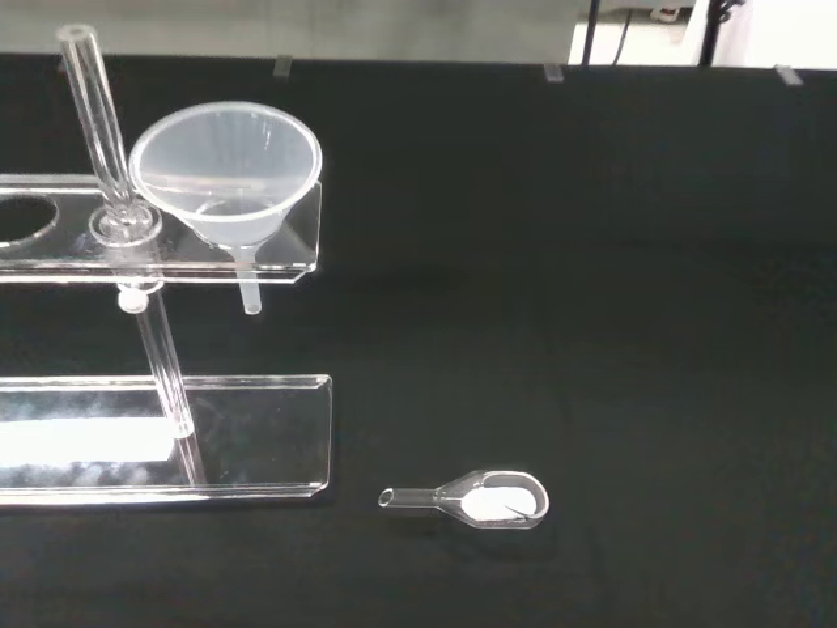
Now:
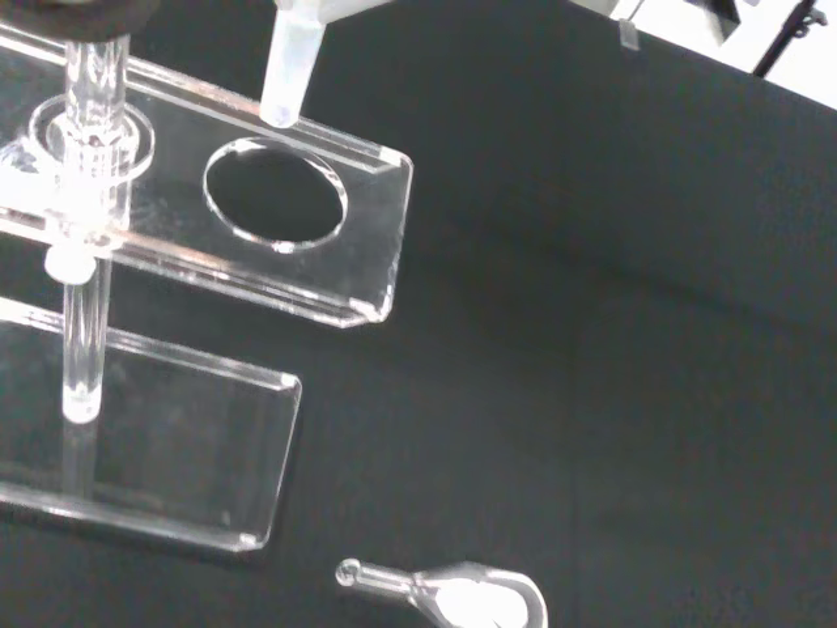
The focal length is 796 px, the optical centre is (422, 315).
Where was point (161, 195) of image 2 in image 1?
[171, 240]
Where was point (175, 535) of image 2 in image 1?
[263, 494]
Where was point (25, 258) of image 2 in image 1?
[125, 348]
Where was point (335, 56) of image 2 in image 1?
hidden
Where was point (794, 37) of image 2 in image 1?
[721, 22]
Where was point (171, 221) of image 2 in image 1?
[179, 252]
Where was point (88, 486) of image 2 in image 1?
[198, 477]
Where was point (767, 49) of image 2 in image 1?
[701, 39]
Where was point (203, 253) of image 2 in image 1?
[200, 263]
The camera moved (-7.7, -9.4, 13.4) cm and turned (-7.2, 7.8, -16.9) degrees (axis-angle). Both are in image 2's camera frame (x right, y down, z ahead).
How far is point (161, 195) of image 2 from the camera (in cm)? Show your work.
Same point in image 1: (171, 240)
Lens distortion: small
With the camera's turn undone = (171, 240) rotated by (7.2, -7.8, 16.9) degrees = (90, 39)
Parallax in y = 39 - 195 = -156 px
Pixels from centre = 39 - 315 = -276 px
Depth = (focal length * move down - pixels from centre * move ahead) / parallax = (796 * (-9.4) - (-276) * 13.4) / (-156) = (-7482.4 - (-3698.4)) / (-156) = -3784 / (-156) = 24.3 cm
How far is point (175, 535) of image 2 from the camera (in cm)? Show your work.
Same point in image 1: (263, 494)
Lens distortion: small
With the camera's turn undone = (263, 494) rotated by (7.2, -7.8, 16.9) degrees = (119, 327)
Parallax in y = 327 - 535 = -208 px
Pixels from centre = 327 - 315 = 12 px
Depth = (focal length * move down - pixels from centre * move ahead) / parallax = (796 * (-9.4) - 12 * 13.4) / (-208) = (-7482.4 - 160.8) / (-208) = -7643.2 / (-208) = 36.7 cm
